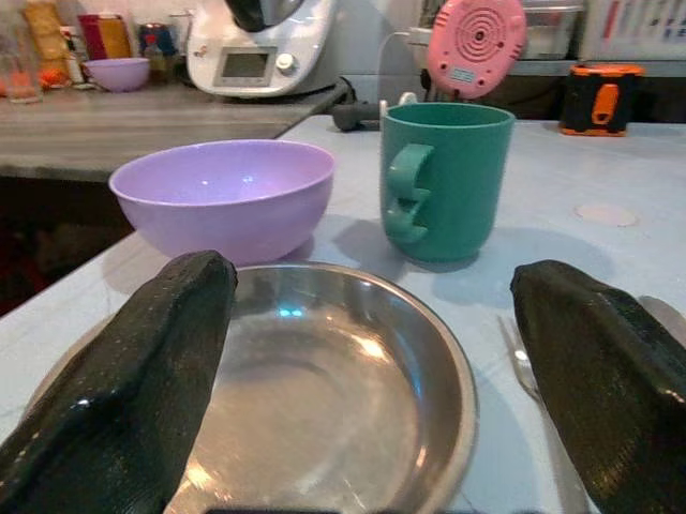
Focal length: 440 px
Prompt: what depth is the plate near (333, 397) at
Report lengths in inches. Return JSON.
Response: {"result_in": 8}

Prompt: What depth would a depth sensor at the camera report for pixel (568, 207), in inches? Return JSON.
Response: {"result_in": 15}

Prompt: Which has more distance from the camera: pixel (577, 276) or pixel (554, 48)? Return JSON.
Response: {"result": "pixel (554, 48)"}

Prompt: I want to know how far pixel (637, 75) is from the camera. Report lengths in inches. Return JSON.
Response: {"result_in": 21}

Prompt: Pixel (568, 207) to the plate near (333, 397), how far, in inches? Return JSON.
Response: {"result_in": 12}

Prompt: In three-dimensional space, how far apart are pixel (637, 75) and pixel (483, 21), in inches? Return JSON.
Response: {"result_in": 8}

